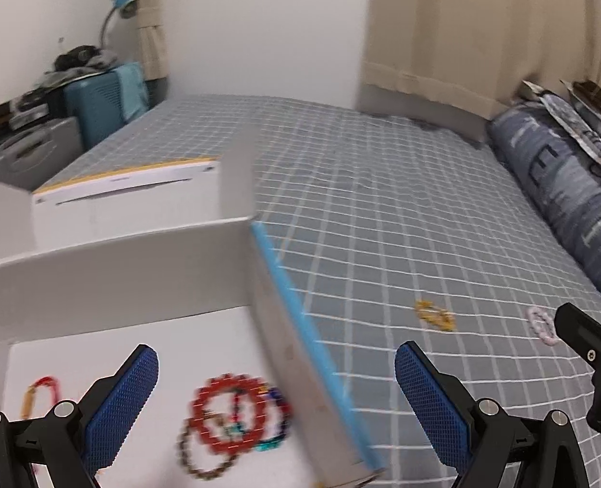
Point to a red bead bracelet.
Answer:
(230, 416)

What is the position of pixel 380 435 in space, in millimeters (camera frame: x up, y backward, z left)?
(-175, -225, -79)

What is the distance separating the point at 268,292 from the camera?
9.64 inches

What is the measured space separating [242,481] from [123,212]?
417 millimetres

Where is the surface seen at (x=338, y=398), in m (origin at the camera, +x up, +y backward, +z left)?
(-0.086, -0.148, -0.023)

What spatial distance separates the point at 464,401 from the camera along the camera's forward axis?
2.69 inches

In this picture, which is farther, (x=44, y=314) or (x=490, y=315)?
(x=490, y=315)

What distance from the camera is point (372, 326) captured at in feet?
1.085

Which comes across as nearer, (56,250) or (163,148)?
(56,250)

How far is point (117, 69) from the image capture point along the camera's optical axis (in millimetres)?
826

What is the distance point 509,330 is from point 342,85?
3.456 ft

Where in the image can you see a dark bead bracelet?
(206, 457)

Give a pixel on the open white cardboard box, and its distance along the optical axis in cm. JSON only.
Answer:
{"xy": [110, 284], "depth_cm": 24.0}

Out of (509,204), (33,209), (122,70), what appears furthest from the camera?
(122,70)

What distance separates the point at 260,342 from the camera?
0.969 ft

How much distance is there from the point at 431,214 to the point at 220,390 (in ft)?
1.823

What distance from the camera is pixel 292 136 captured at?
88.7 cm

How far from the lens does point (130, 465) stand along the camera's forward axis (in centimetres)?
16.7

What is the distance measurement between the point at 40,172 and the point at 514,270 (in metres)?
1.214

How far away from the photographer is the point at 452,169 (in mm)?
856
